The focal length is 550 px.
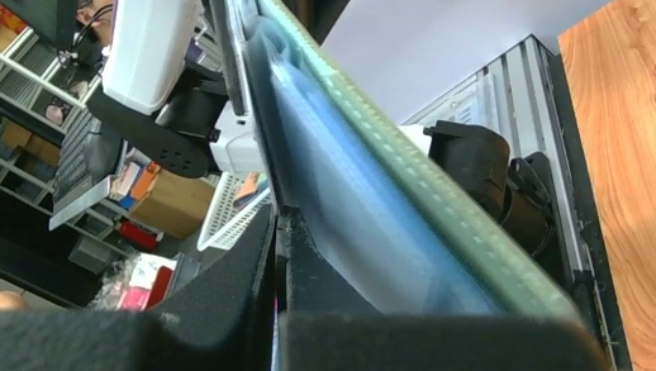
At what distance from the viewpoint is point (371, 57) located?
0.772 m

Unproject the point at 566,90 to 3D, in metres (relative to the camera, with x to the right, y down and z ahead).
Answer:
(0.275, -0.111, 0.634)

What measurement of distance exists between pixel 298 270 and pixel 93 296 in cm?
448.4

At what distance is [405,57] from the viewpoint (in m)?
0.764

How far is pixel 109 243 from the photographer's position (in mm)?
4497

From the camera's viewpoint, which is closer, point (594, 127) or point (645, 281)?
point (645, 281)

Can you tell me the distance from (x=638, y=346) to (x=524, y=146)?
0.854ft

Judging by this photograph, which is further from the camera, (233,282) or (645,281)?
(645,281)

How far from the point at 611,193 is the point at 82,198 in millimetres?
605

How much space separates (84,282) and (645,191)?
4.321 m

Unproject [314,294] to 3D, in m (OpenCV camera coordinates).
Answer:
(-0.002, 0.017, 0.086)

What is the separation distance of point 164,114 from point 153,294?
11.151ft

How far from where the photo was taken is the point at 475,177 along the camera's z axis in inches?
17.61

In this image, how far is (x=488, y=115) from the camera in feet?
2.281

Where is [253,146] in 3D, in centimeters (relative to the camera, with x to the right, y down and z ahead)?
(-6.6, -3.6, 48.4)

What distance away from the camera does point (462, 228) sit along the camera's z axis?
0.267 ft

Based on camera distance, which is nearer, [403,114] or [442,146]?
[442,146]

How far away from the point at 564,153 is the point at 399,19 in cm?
28.2

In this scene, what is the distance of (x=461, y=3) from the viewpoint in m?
0.690

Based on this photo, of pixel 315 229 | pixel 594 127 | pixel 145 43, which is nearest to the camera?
pixel 315 229

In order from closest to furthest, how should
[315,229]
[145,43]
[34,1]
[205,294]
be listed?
1. [205,294]
2. [315,229]
3. [145,43]
4. [34,1]

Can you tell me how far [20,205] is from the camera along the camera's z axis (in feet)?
13.951

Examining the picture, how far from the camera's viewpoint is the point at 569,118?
0.609 metres
